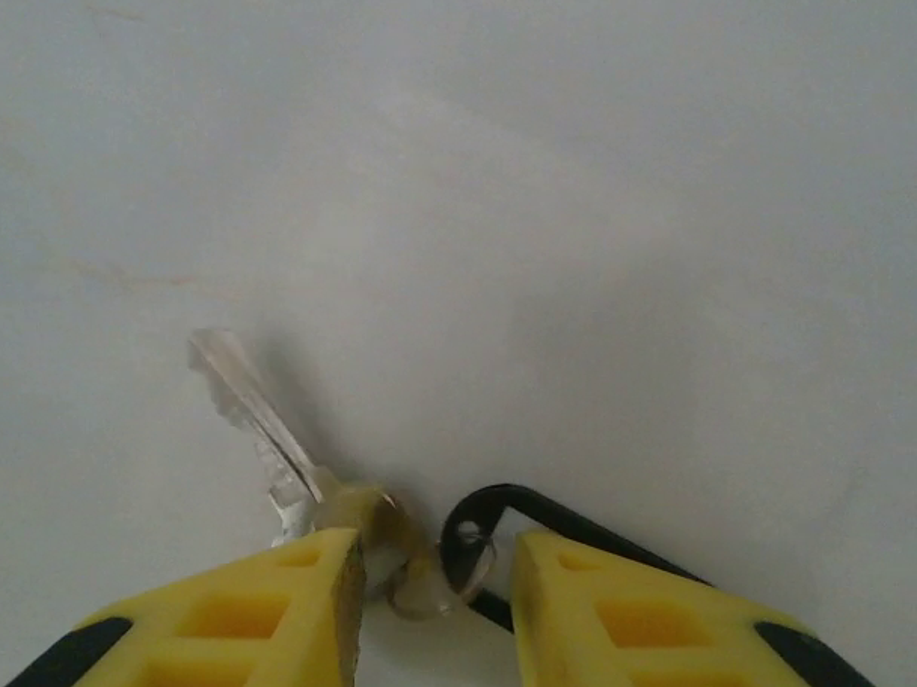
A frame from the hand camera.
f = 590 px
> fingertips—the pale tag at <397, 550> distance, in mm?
Estimated at 8 millimetres.
